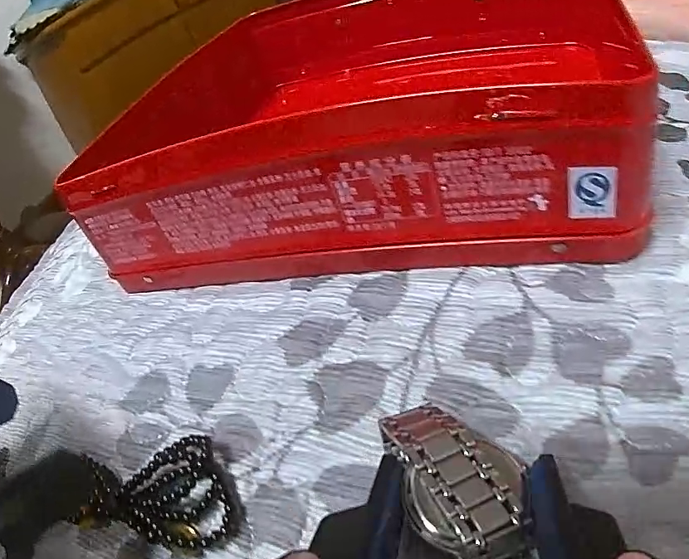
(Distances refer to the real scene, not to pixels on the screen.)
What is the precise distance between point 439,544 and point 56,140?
2019mm

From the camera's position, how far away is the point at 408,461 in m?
0.116

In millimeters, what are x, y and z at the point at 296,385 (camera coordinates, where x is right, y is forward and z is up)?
(-16, 166, -34)

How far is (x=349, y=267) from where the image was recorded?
192 mm

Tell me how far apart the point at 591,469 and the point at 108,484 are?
5.97 inches

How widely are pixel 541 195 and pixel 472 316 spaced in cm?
4.5

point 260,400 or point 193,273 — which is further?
point 193,273

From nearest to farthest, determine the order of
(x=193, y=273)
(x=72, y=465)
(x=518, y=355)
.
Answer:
1. (x=72, y=465)
2. (x=518, y=355)
3. (x=193, y=273)

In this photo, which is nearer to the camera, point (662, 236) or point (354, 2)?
point (662, 236)

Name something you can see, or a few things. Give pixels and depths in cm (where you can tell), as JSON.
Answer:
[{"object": "open red tin box", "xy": [383, 194], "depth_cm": 16.4}, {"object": "silver metal-band watch", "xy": [466, 509]}]

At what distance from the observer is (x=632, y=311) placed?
5.52 inches

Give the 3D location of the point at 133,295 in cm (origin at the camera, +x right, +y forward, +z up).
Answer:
(-10.8, 24.3, -0.5)

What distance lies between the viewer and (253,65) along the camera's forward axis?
359mm

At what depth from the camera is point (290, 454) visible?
0.483 feet

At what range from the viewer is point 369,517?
0.294 feet

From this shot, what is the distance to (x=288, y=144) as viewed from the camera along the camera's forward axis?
0.159 m

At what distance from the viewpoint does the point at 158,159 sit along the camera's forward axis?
175mm

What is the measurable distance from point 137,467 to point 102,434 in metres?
0.029
